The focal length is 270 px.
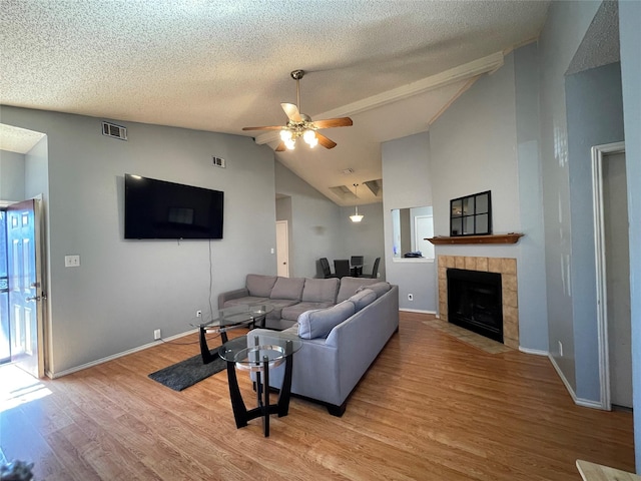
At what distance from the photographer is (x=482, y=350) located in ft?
10.5

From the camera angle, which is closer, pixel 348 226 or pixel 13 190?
pixel 13 190

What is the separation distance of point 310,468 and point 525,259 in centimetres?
305

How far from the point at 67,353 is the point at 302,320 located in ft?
9.11

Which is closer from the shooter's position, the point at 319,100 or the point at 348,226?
the point at 319,100

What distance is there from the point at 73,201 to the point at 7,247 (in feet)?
4.00

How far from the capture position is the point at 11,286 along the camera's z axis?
3.25 meters

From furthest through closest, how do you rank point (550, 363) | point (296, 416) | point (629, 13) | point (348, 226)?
1. point (348, 226)
2. point (550, 363)
3. point (296, 416)
4. point (629, 13)

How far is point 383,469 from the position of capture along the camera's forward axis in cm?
158

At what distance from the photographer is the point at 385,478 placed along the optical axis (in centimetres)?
152

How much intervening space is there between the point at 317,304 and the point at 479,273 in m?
2.33

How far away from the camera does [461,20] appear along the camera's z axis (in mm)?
2389

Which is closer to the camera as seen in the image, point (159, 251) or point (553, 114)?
point (553, 114)

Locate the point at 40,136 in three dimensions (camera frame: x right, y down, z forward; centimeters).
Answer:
(-301, -112, 288)

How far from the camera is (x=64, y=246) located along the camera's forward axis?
9.60ft

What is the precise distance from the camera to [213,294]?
444 cm

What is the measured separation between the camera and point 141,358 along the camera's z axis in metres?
3.25

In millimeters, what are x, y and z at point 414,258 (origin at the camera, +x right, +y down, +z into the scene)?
(1788, 335, 5113)

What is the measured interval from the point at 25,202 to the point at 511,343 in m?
5.75

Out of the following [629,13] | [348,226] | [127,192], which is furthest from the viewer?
[348,226]

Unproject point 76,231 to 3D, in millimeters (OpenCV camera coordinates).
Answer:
(-2743, -96, 3012)

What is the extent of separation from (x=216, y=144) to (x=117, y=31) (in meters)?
2.69

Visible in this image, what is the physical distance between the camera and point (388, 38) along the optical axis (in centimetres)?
252
